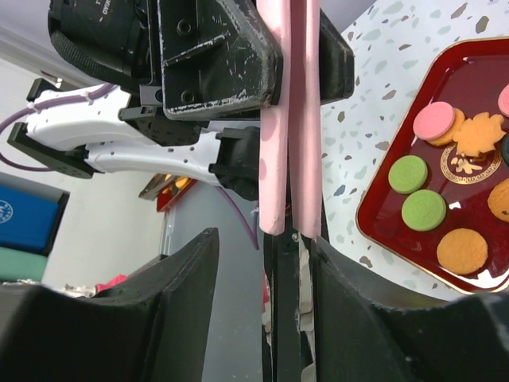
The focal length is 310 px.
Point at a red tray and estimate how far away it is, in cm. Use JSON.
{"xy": [467, 77], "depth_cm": 34.1}
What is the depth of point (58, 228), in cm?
208.1
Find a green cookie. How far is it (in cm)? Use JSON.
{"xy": [409, 170], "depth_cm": 35.1}
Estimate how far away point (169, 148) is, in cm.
42.1
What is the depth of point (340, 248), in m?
0.407
